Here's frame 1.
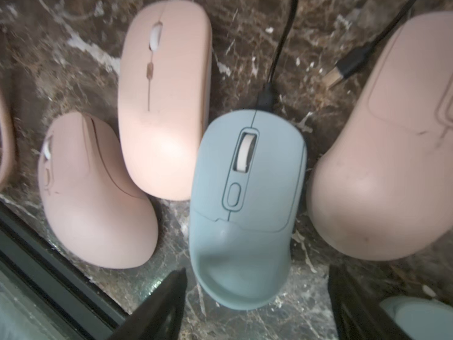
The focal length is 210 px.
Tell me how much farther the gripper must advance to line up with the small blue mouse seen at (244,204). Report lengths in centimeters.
1.4 centimetres
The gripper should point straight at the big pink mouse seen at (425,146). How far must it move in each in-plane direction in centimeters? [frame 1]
Right: 5.9 centimetres, up: 6.0 centimetres
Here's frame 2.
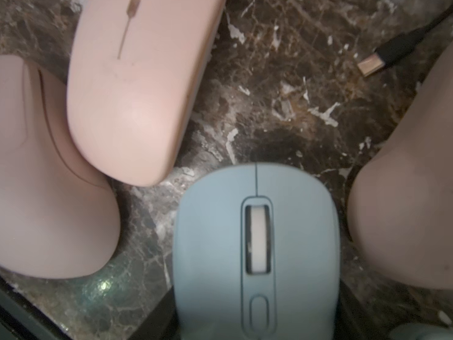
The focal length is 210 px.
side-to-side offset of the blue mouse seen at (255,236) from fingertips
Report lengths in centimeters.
Left: 0.1 centimetres
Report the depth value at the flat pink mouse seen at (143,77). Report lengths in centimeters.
8.2 centimetres
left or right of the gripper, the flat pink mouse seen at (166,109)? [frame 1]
Left
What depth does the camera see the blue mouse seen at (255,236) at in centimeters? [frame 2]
6.4 centimetres
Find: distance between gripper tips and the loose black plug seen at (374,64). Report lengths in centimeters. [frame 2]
10.6 centimetres
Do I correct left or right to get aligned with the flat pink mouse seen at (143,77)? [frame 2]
Left
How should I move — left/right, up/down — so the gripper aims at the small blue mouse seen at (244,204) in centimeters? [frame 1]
Left: 0.7 centimetres, up: 3.0 centimetres
